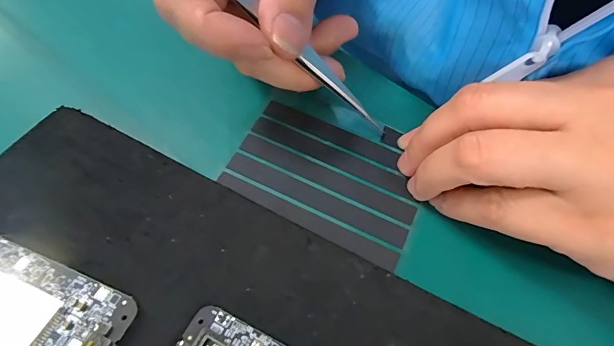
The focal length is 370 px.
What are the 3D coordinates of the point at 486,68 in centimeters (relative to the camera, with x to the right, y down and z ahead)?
(7.9, -4.6, 16.2)

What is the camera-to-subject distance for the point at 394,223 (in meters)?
0.17

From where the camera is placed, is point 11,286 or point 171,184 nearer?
point 11,286

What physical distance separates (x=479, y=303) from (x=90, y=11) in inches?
14.56

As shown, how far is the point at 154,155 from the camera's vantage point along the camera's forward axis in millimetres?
170

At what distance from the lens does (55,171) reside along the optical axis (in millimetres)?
164

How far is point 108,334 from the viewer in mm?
127

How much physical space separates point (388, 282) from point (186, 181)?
0.10m

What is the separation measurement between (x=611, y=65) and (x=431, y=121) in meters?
0.06

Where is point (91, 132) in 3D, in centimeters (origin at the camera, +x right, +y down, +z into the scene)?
(-10.3, -1.9, 17.6)

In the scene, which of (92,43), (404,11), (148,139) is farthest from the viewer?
(148,139)

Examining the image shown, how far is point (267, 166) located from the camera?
181 millimetres

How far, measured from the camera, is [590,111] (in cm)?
11.7

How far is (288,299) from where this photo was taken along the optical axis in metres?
0.14

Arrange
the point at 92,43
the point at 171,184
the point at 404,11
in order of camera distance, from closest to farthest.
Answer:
the point at 171,184 < the point at 404,11 < the point at 92,43

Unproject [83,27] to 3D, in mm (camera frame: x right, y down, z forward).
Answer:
(-201, -131, 331)

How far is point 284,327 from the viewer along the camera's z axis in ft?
0.44

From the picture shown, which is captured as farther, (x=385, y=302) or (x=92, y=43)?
(x=92, y=43)

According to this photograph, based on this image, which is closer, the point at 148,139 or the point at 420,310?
the point at 420,310

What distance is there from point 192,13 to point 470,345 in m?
0.16

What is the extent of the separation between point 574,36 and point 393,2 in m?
0.09

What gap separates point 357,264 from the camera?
0.15m
